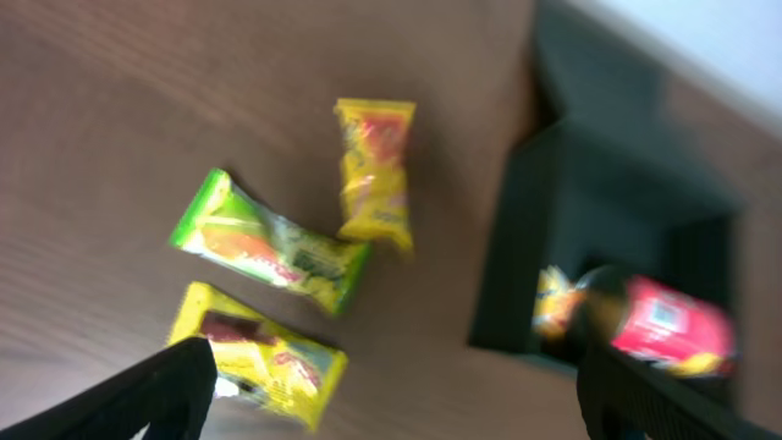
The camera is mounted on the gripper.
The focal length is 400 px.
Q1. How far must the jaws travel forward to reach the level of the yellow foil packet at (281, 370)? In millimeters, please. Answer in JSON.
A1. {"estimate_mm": 110}

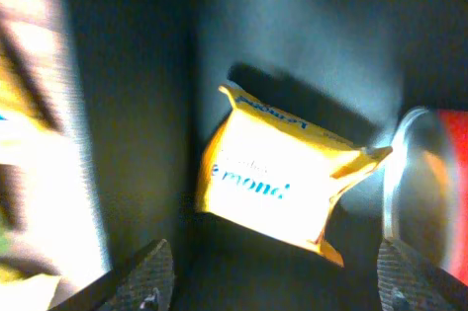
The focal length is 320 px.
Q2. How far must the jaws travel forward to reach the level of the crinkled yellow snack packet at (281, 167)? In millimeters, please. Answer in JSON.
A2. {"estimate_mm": 36}

